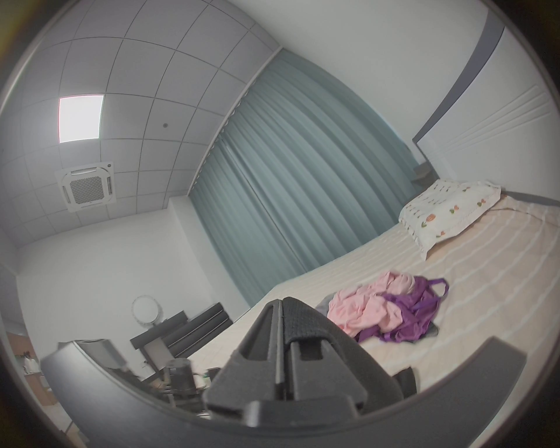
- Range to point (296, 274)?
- ~2.00 m.
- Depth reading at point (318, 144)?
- ~1.48 m.
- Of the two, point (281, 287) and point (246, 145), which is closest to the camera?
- Point (281, 287).
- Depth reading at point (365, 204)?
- ~1.38 m.
